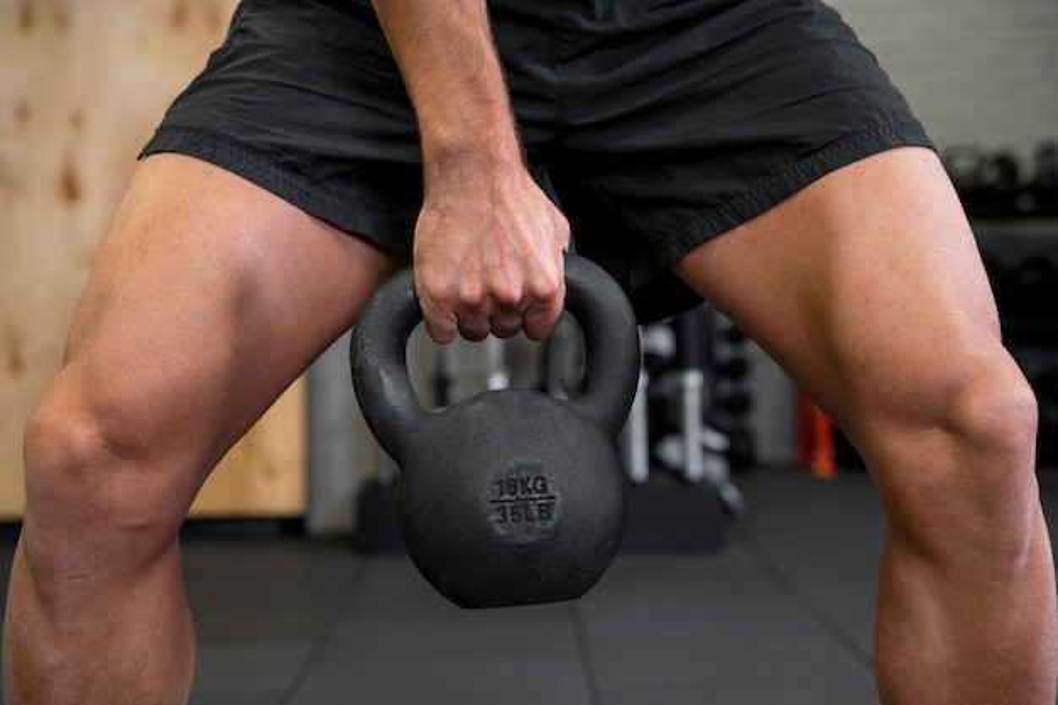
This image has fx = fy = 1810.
From the image, estimate how long the kettlebell located at 506,455 really is. Report lengths in millimetres. 233
Quick one: depth of the kettlebell located at 506,455? Report lengths in millimetres. 1169
